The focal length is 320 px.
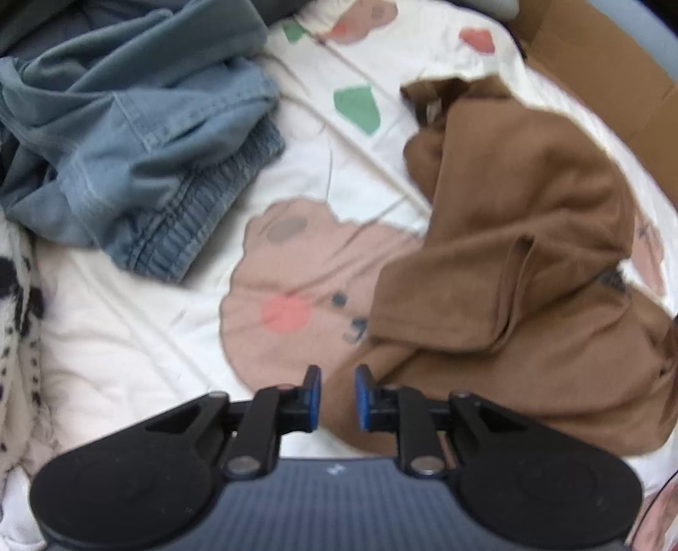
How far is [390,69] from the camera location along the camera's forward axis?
0.311 meters

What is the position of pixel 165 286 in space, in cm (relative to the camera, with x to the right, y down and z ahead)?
(-13.6, -0.7, 22.1)

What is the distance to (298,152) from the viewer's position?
264mm

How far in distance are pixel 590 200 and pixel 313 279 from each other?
23.9 cm

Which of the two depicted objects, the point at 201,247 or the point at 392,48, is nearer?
the point at 201,247

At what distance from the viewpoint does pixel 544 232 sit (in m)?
0.186

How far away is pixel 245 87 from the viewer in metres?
0.230

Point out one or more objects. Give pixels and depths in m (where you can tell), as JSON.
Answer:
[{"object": "bear-print bedsheet", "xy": [322, 204], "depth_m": 0.255}, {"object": "brown garment", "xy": [521, 271]}]

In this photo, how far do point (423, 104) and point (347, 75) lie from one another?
0.342 ft

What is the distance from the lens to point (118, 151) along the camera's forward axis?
0.173m

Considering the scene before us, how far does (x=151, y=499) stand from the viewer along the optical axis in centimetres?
4.1

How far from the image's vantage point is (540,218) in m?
0.194

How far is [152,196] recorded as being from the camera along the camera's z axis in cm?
17.8

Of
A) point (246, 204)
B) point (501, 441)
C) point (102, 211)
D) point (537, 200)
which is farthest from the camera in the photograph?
point (246, 204)

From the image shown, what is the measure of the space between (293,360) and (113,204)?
17.2cm

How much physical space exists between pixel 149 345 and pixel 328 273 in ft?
0.508

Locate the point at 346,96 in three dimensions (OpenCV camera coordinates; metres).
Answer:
(0.010, -0.210, 0.284)

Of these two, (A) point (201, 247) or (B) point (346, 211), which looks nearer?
(A) point (201, 247)
